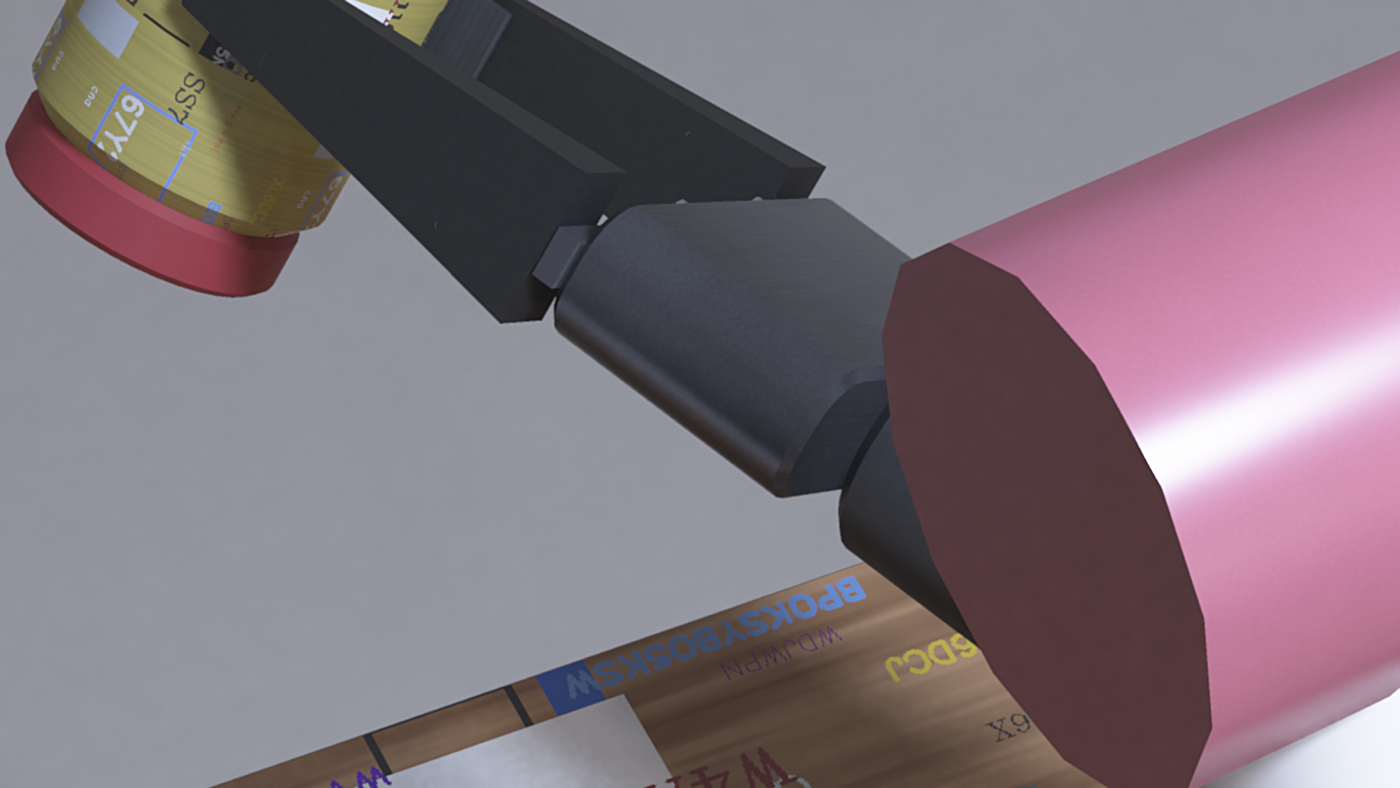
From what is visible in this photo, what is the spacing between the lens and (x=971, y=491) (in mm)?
838

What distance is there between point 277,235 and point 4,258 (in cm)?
123.4

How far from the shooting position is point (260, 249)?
117.1 centimetres

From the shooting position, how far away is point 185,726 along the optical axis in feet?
7.257

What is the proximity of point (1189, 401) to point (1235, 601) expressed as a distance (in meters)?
0.029

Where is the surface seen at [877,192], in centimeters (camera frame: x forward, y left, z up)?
(241.8, -7.6, 8.6)

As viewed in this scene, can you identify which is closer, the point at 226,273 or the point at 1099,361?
the point at 1099,361

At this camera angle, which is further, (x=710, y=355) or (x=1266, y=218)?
(x=710, y=355)

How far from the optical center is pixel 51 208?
3.812 feet

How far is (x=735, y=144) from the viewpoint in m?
1.167

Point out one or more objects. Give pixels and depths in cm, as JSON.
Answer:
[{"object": "jar", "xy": [176, 144], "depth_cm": 114.9}]

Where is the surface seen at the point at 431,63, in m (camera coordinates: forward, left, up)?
(1.106, 0.053, 0.065)

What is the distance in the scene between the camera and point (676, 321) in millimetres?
1074

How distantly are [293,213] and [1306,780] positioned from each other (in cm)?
38.9

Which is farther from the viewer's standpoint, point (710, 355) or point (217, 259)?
point (217, 259)

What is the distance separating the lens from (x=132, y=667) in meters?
2.233

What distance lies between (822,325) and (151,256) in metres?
0.158

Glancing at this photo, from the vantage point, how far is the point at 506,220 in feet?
3.580
